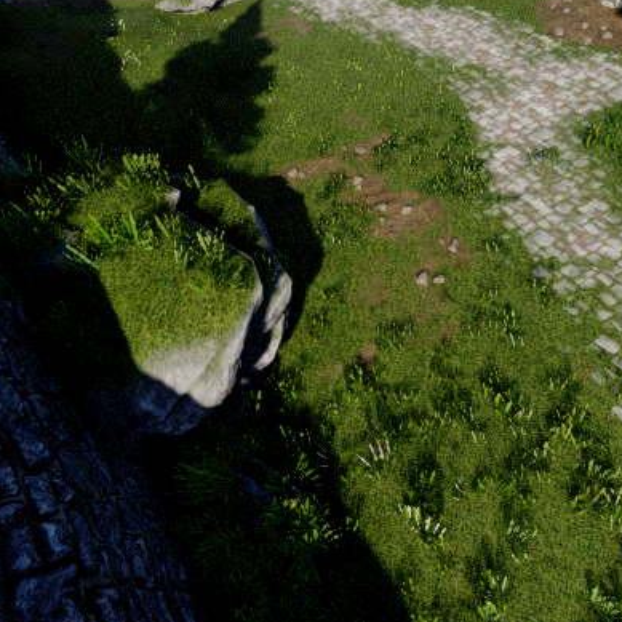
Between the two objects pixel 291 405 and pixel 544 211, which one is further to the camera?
pixel 544 211

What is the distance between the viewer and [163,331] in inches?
303

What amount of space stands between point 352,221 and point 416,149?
10.6 feet

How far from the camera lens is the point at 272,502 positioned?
809 centimetres

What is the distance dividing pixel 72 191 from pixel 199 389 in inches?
201

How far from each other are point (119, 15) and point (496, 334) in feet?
74.1

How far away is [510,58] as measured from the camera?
1666cm

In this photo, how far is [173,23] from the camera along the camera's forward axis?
74.2 feet

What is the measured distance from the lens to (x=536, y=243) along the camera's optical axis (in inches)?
472

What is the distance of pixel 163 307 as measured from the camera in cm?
787

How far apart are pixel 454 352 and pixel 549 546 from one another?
377cm

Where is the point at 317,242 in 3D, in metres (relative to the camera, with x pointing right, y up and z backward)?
(0.12, 1.76, -13.11)

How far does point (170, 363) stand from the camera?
7660 mm

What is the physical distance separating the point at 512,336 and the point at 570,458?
2557mm

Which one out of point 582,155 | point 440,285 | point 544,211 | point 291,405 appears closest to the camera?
point 291,405

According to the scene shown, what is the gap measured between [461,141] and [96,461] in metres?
12.4

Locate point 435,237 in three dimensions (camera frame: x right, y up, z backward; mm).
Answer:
(2968, 1777, -12574)

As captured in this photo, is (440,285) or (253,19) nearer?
(440,285)

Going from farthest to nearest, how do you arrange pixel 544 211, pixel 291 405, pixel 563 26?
pixel 563 26, pixel 544 211, pixel 291 405

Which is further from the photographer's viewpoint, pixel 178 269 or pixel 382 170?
pixel 382 170

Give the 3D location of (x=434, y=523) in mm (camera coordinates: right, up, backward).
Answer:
(1978, -3463, -8464)

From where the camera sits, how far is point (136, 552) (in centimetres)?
681

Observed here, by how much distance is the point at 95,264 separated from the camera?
28.4ft
